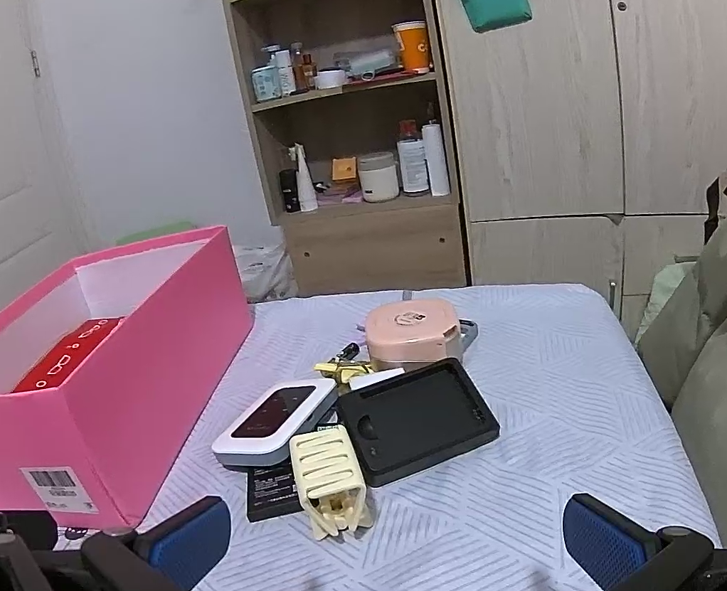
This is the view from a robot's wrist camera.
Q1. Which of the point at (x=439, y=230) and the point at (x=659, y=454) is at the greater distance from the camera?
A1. Looks like the point at (x=439, y=230).

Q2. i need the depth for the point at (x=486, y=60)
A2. The point at (x=486, y=60) sits about 45 inches away.

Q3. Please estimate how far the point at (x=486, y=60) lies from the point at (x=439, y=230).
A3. About 18 inches.

